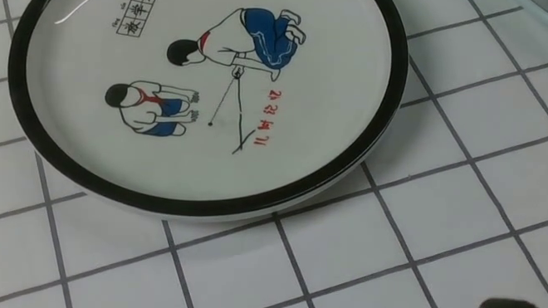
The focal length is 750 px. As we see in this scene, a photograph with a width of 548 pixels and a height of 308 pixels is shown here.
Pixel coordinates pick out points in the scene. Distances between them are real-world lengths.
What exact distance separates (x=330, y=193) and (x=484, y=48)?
4.76 inches

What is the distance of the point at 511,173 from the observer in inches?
13.78

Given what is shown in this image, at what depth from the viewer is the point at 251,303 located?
312 mm

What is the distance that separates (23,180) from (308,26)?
0.162m

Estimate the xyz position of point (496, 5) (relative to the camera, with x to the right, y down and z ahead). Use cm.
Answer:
(11.9, -8.0, 41.0)

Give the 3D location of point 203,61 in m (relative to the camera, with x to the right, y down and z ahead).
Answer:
(-0.035, -0.047, 0.378)

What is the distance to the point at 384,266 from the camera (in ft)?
1.057

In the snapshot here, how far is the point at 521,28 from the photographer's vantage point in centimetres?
40.1

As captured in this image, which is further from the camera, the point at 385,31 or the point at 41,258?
the point at 385,31

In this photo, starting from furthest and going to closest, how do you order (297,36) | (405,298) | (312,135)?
(297,36) > (312,135) > (405,298)

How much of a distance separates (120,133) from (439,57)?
0.546 ft

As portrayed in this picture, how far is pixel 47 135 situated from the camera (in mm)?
332

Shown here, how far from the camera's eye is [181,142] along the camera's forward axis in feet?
1.149

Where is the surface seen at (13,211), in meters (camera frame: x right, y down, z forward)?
(-0.117, 0.026, 0.335)

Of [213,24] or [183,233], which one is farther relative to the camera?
[213,24]

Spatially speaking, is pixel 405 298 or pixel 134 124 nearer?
pixel 405 298

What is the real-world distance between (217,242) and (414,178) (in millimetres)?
96

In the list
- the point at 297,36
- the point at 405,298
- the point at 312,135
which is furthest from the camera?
the point at 297,36

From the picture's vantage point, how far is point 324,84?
0.369 metres

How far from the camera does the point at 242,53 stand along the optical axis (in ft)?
1.252

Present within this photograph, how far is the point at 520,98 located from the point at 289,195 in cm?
13.7

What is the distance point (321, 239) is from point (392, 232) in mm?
31

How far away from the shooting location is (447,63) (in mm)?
387
